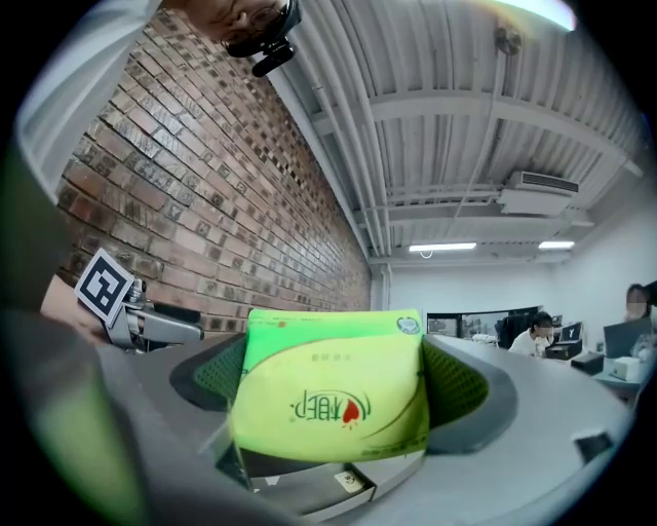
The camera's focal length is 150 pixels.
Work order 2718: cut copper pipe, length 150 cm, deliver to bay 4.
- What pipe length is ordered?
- 150 cm
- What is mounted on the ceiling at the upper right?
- It looks like a white air conditioning unit.
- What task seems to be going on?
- Gripping a green package
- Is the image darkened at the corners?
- Yes, the corners are black around the rounded fisheye view.
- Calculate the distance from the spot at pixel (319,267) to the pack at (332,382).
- 1191 mm
